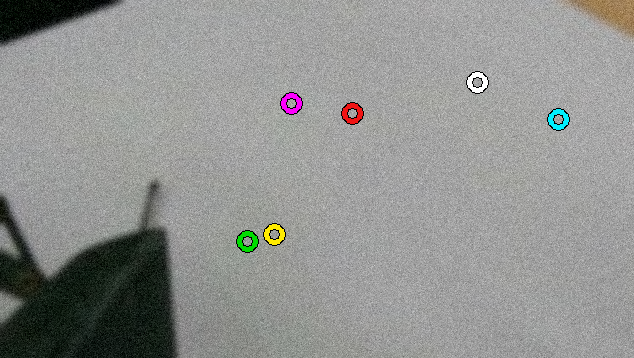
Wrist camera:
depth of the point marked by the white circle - 44.1 cm
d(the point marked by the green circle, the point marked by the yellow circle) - 1.4 cm
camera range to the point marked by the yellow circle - 36.8 cm
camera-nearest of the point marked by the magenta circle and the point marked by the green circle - the point marked by the green circle
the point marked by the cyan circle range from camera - 41.0 cm
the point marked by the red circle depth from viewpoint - 43.1 cm
